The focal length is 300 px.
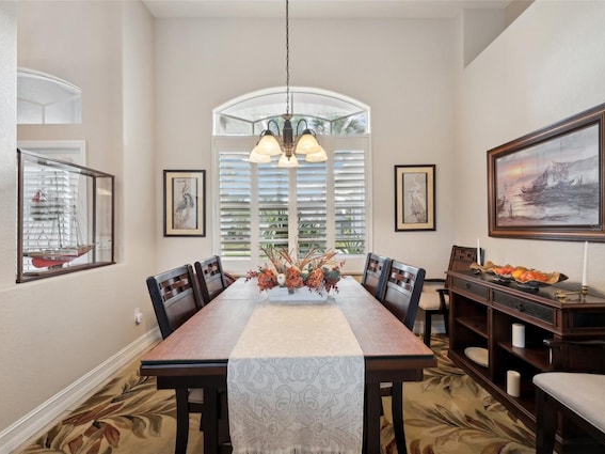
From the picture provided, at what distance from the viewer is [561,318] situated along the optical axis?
1.68 metres

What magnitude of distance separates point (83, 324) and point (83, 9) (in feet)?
9.37

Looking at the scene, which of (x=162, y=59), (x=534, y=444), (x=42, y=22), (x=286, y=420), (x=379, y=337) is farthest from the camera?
(x=162, y=59)

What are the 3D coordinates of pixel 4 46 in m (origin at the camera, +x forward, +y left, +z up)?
(1.66, 1.73, 1.05)

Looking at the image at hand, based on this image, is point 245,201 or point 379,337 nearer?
point 379,337

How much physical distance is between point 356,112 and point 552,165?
208 centimetres

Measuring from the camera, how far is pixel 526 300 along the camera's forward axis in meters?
1.94

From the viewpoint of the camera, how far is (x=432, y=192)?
3.58 m

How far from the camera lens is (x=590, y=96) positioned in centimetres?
198

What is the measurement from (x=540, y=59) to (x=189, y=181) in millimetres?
3400

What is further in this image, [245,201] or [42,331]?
[245,201]

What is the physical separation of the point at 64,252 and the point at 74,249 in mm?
113

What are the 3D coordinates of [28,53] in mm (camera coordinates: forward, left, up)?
(2772, 2657, 1674)

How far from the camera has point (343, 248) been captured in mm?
3597

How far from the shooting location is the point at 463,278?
2.57 metres

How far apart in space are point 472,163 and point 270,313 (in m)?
2.78

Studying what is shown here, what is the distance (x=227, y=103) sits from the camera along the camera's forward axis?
3531 mm

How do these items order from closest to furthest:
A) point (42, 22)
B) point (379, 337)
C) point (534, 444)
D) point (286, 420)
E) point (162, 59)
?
point (286, 420)
point (379, 337)
point (534, 444)
point (42, 22)
point (162, 59)

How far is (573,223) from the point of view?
6.82ft

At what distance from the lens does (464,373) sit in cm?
260

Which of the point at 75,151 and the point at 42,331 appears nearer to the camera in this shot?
the point at 42,331

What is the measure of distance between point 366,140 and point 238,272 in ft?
7.14

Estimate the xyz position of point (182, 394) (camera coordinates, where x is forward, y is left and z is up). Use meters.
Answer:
(1.40, 0.57, -0.79)
